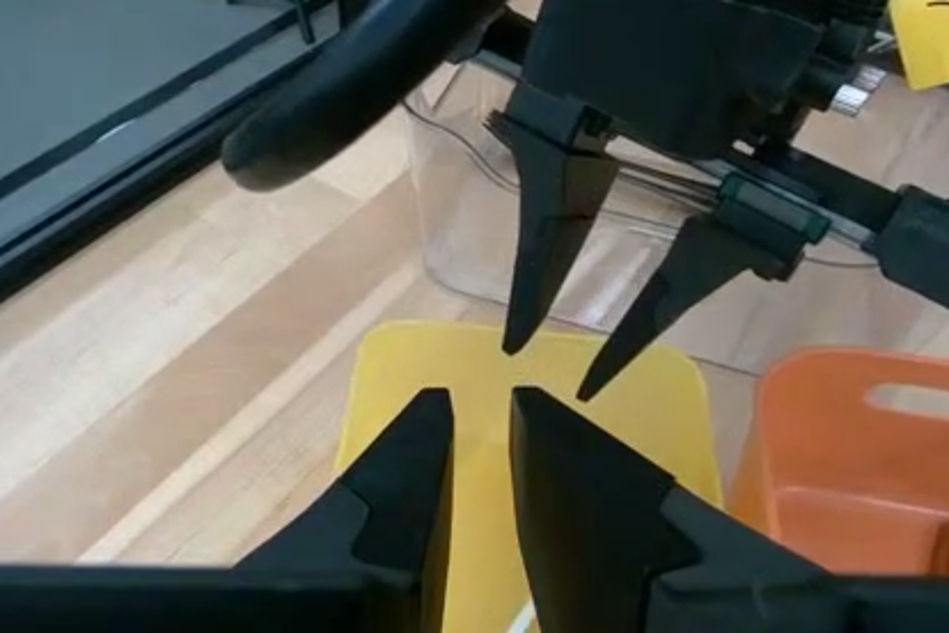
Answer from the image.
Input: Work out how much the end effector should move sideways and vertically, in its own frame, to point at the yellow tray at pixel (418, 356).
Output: left: 7 mm, then down: 68 mm
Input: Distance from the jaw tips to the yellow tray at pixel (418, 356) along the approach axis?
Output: 167 mm
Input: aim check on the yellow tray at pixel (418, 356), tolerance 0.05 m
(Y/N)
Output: N
